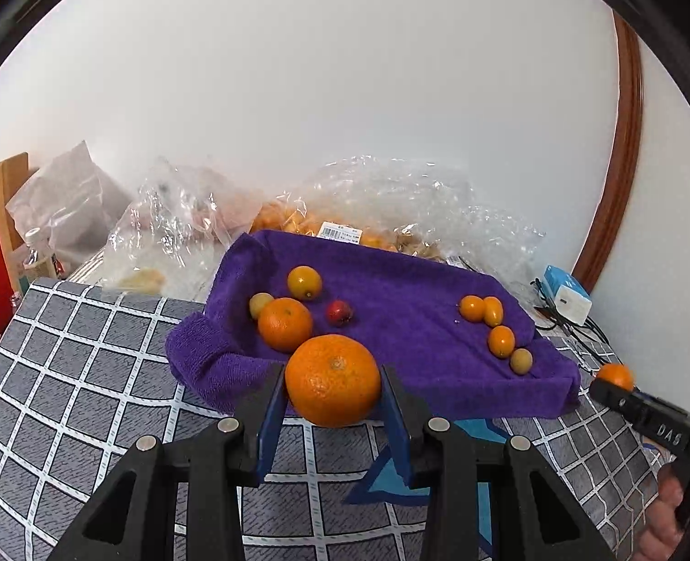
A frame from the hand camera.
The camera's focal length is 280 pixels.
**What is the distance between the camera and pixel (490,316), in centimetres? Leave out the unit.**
30.3

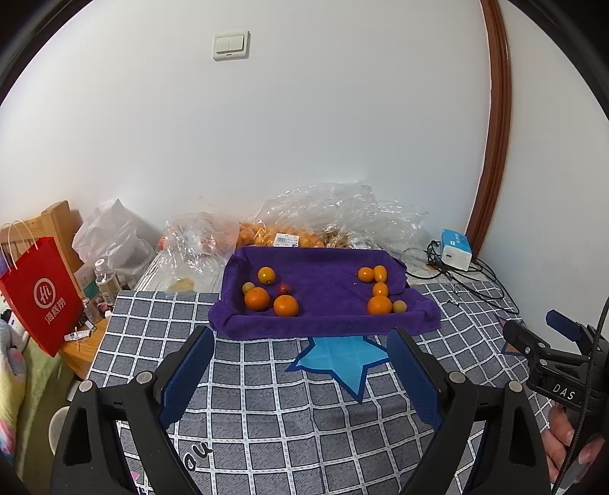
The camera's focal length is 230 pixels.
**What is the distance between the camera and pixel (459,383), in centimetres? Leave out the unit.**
6.3

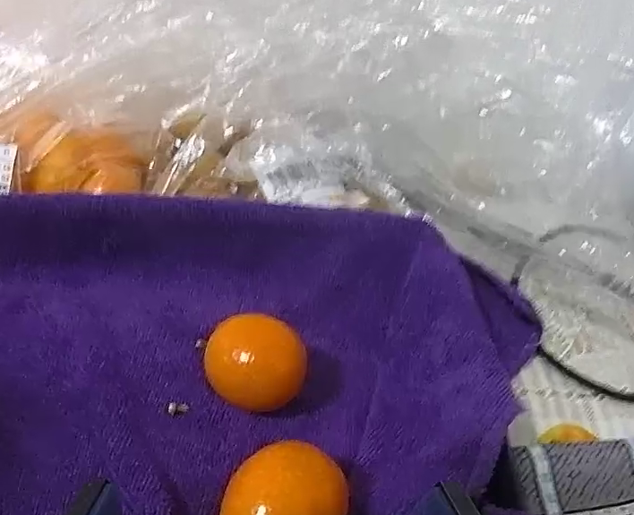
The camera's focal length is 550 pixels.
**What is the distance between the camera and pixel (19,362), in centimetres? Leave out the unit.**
17.8

